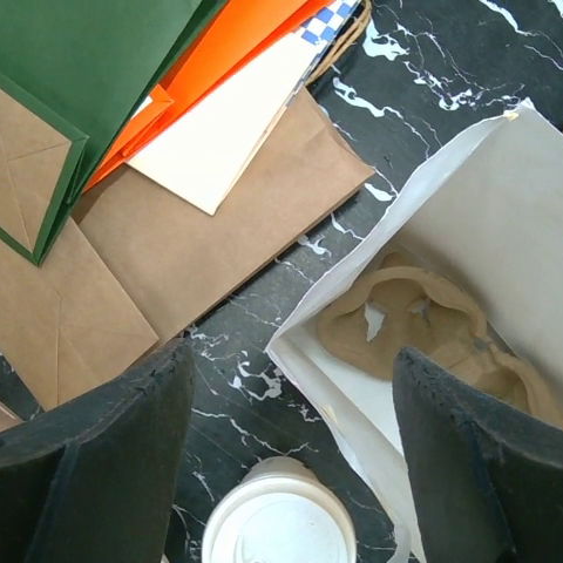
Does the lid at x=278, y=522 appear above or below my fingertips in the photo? Below.
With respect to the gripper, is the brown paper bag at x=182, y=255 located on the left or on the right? Left.
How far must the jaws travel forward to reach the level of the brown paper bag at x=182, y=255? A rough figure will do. 7 inches.
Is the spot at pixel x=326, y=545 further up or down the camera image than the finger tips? Down.
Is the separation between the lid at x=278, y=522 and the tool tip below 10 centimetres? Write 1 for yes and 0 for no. 0
